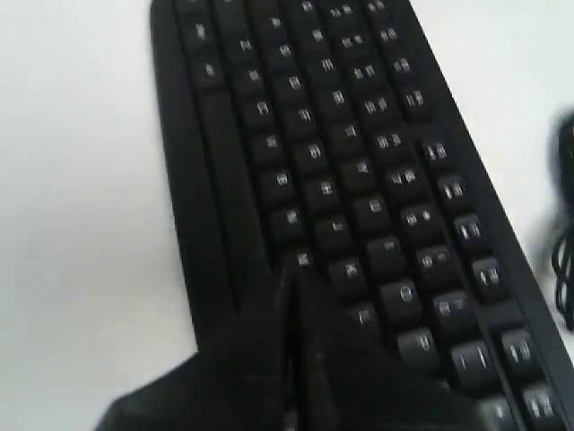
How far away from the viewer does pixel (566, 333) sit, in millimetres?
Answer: 195mm
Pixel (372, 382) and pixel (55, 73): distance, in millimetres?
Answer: 242mm
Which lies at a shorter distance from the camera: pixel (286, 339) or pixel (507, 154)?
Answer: pixel (286, 339)
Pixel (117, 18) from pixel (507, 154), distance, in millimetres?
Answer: 225mm
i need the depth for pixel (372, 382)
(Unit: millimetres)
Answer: 62mm
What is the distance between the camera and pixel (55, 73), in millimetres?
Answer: 240mm
